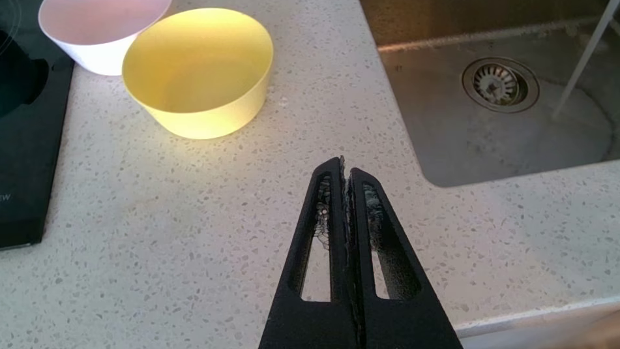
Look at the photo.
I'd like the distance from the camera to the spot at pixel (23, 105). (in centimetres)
38.1

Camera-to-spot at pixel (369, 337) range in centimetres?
7.7

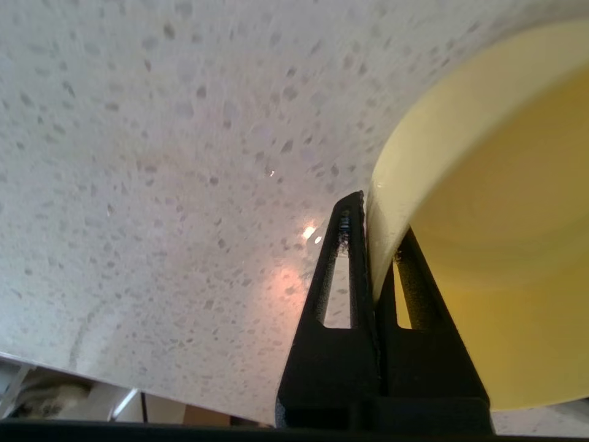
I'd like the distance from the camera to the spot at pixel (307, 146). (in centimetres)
12.6

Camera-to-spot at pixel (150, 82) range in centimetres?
11.1

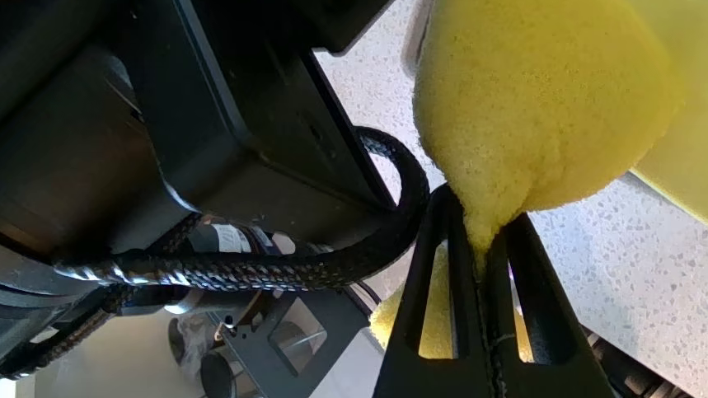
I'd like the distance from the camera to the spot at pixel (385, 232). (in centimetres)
12.0

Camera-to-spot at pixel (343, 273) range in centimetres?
11.7

